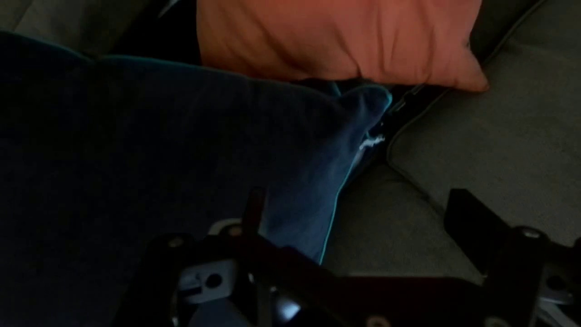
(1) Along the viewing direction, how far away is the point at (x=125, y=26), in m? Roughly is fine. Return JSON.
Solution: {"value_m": 0.48}
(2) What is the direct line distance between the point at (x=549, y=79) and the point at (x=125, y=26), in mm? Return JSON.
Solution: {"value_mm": 563}
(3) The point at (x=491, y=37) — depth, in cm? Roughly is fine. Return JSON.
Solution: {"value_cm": 49}
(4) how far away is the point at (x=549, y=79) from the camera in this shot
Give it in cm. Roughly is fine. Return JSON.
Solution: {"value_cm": 40}
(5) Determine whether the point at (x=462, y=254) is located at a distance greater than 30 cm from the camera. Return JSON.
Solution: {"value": true}
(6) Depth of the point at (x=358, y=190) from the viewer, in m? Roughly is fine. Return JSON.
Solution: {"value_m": 0.58}
